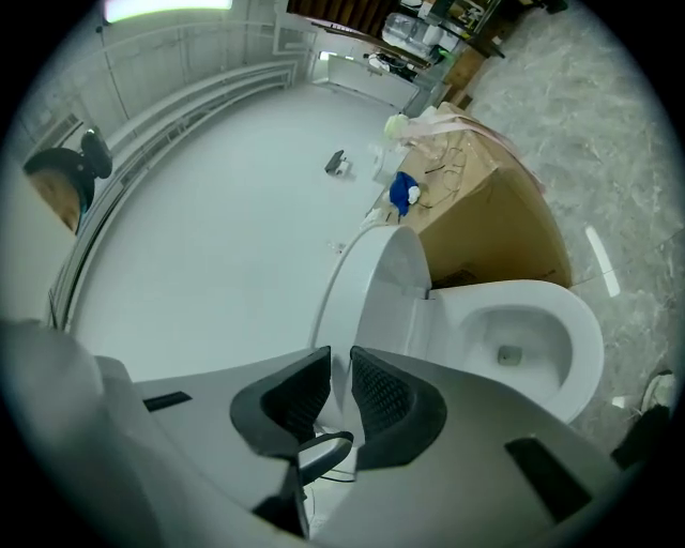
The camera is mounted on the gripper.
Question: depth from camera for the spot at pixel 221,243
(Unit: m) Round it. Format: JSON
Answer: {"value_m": 0.79}

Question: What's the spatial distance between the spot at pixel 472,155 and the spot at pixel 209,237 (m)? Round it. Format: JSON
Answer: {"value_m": 1.18}

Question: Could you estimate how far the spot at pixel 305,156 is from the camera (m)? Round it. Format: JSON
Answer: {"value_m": 1.19}

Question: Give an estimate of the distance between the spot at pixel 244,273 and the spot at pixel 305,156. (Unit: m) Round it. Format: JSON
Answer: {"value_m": 1.08}

